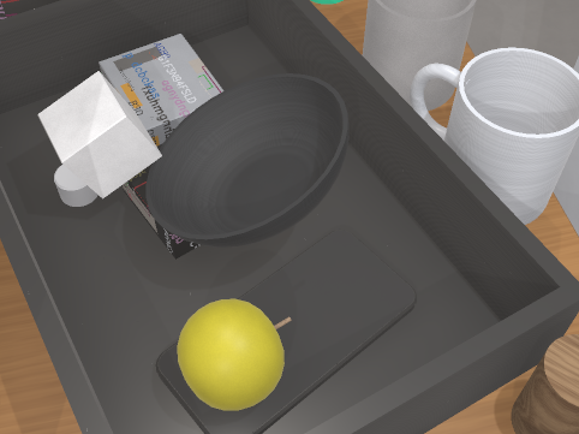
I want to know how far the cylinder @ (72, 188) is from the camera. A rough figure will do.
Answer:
50 centimetres
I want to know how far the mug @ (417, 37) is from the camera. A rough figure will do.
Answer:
52 centimetres
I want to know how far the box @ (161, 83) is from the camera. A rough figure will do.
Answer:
55 centimetres
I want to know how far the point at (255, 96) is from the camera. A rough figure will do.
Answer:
49 centimetres
